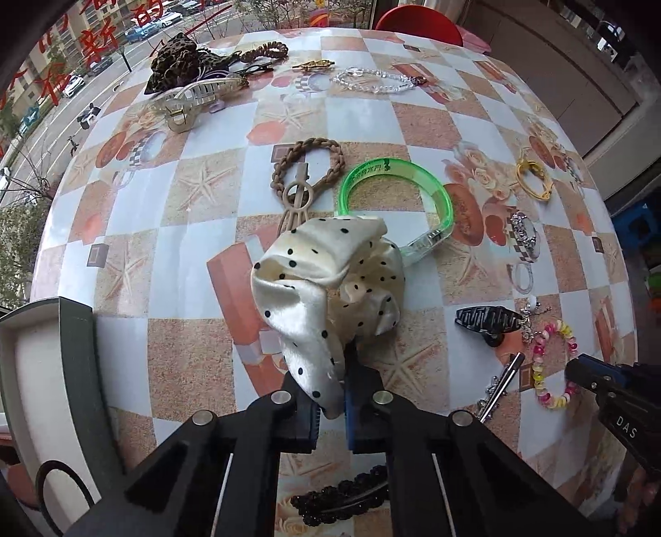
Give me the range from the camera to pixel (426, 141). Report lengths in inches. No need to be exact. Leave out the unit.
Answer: 7
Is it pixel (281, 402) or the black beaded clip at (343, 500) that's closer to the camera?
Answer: pixel (281, 402)
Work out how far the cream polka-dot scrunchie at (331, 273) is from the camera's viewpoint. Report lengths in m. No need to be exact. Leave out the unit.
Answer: 0.09
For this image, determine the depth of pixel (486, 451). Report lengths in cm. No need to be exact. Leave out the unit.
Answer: 5
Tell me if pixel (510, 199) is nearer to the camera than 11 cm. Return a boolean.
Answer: false
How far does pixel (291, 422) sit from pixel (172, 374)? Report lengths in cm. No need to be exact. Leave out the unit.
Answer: 11
